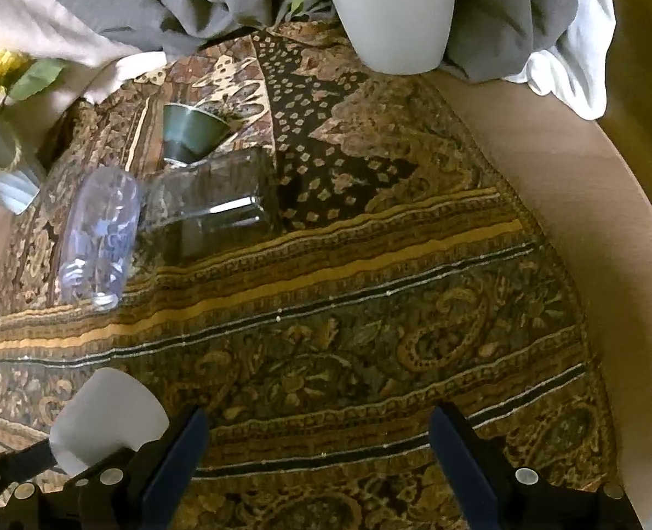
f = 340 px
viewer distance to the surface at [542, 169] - 25.2 cm
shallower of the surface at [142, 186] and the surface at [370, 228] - the surface at [370, 228]
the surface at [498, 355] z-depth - 18.5 cm
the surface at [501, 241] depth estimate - 22.2 cm
